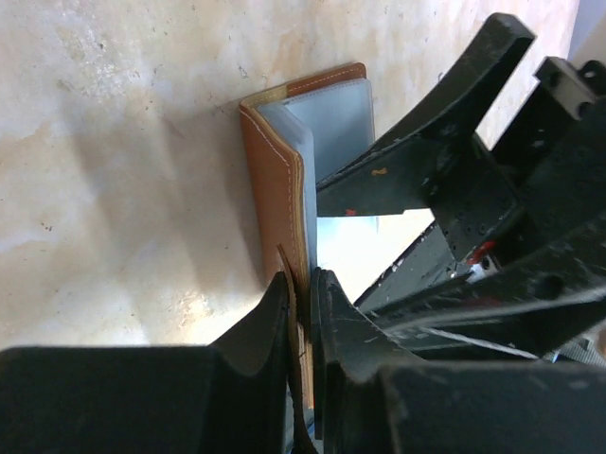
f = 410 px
depth of the brown leather at (274, 158) (centimeters) = 14
the brown leather at (274, 158) left-right offset (centimeters; positive means right) = -1
